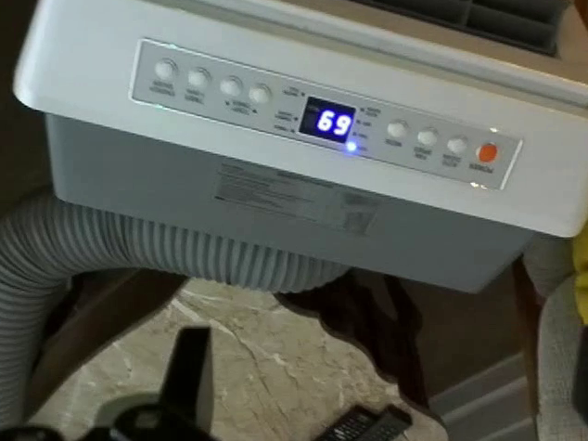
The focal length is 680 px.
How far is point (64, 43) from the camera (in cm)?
50.9
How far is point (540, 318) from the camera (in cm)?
94.3
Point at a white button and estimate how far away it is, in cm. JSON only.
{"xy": [165, 68], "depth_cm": 51.9}
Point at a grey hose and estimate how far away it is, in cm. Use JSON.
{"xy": [57, 239], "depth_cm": 89.5}
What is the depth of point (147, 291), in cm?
114.2
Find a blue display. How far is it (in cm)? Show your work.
Position in the image: (325, 123)
Opposite edges: (303, 113), (351, 126)
Apparent size = √((351 - 303)² + (126 - 113)²) = 50 px
Physical size ≈ 3.9 cm
Depth = focal length × physical size / apparent size = 680 × 3.9 / 50 = 53.0 cm
